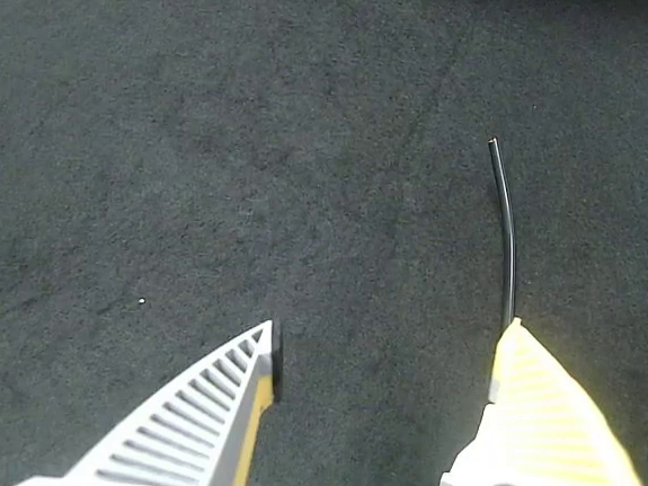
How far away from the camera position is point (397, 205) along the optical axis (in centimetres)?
24.7

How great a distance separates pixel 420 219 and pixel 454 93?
0.267ft

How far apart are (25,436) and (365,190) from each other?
0.577 feet

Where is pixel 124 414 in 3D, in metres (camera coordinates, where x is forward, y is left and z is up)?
(0.196, 0.077, -0.066)

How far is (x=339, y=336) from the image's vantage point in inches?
8.53

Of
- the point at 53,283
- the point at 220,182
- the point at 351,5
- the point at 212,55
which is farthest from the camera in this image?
the point at 351,5

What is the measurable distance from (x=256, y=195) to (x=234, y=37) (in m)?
0.10

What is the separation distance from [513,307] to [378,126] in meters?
0.11

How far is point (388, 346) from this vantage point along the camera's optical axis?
0.22 m

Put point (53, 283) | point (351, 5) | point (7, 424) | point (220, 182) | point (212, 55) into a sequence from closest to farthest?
point (7, 424)
point (53, 283)
point (220, 182)
point (212, 55)
point (351, 5)

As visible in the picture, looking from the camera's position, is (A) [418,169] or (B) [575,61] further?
(B) [575,61]

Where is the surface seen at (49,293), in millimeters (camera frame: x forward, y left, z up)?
(213, 116, -21)

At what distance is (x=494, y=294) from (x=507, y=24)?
0.17 meters

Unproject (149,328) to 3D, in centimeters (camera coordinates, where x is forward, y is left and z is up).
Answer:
(21.1, 7.3, -3.6)

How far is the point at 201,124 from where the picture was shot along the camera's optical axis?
10.12 inches

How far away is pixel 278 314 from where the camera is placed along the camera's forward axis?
21.8 centimetres

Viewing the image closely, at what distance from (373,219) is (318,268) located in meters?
0.04

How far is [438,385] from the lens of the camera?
0.695 ft

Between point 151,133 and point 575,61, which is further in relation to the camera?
point 575,61

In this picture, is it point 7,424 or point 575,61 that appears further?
point 575,61

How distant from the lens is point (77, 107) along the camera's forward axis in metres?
0.26

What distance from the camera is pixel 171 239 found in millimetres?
229

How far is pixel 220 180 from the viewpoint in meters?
0.24
